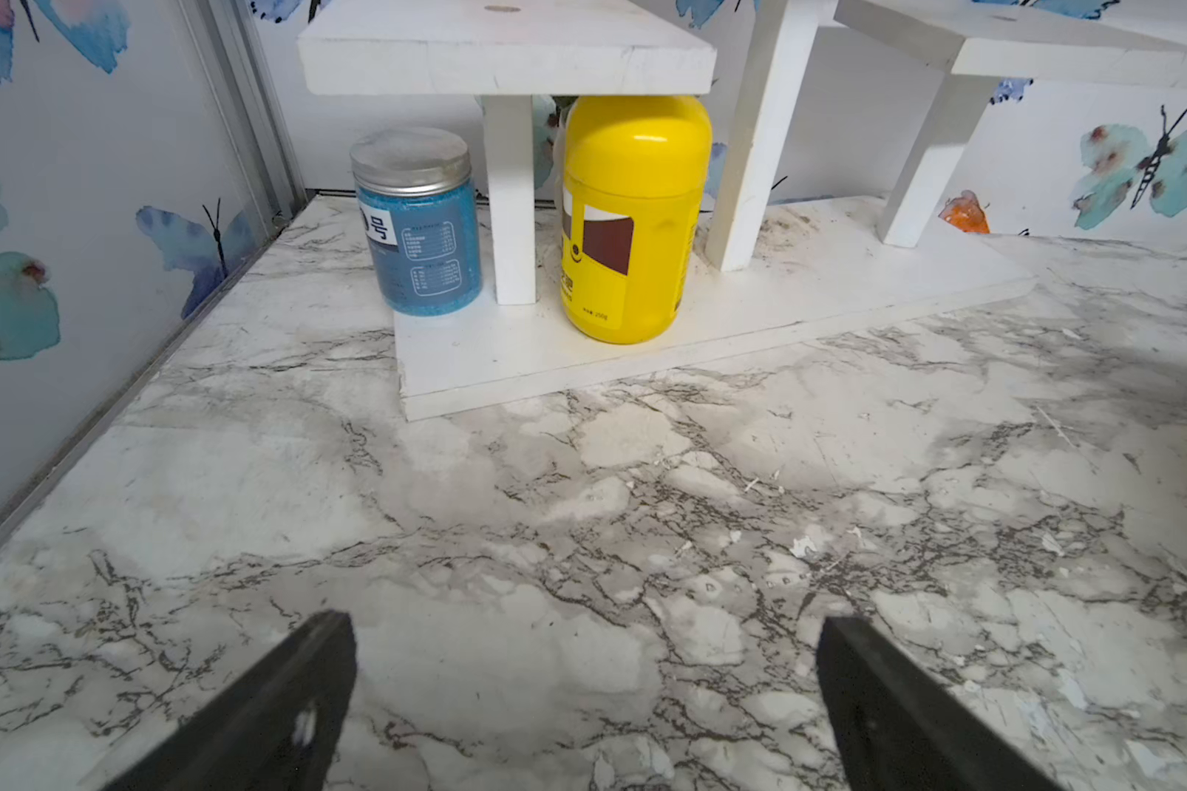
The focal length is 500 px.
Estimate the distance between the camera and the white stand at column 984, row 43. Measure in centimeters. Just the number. 24.9
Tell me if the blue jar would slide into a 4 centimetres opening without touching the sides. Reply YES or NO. NO
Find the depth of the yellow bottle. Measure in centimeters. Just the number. 21.5
